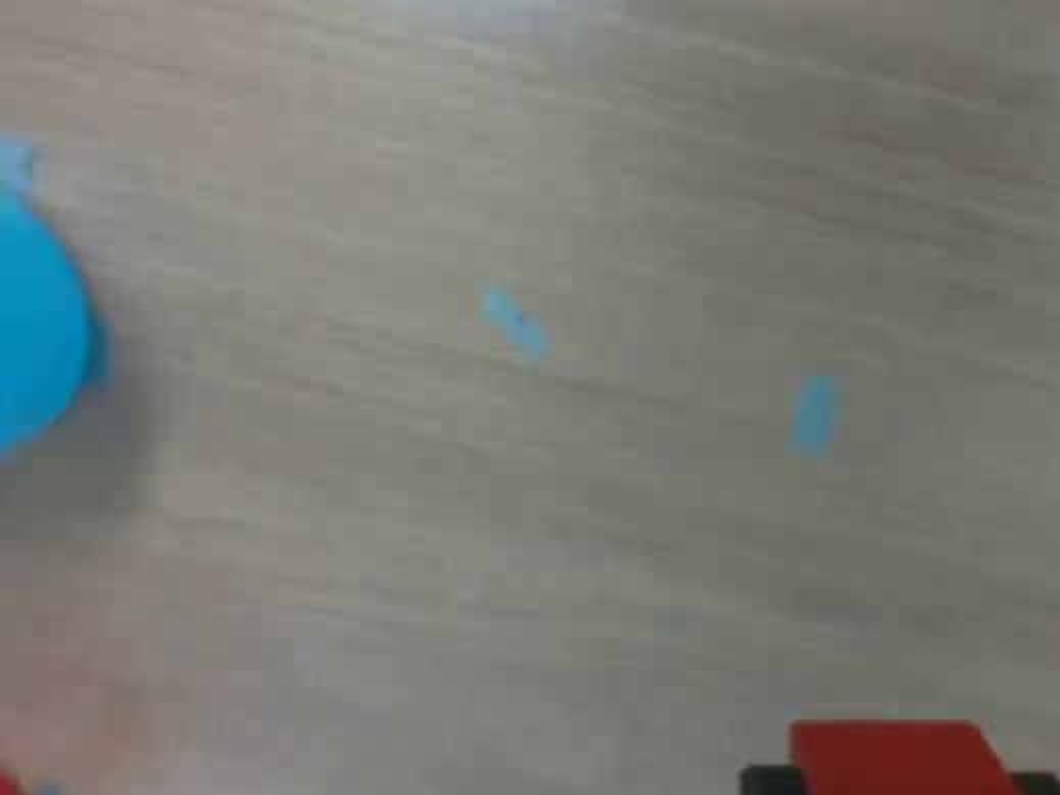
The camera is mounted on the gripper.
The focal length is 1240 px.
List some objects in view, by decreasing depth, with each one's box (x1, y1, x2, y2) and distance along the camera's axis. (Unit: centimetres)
blue tape piece: [788, 376, 837, 456], 36.9 cm
blue tape piece: [484, 288, 549, 358], 36.5 cm

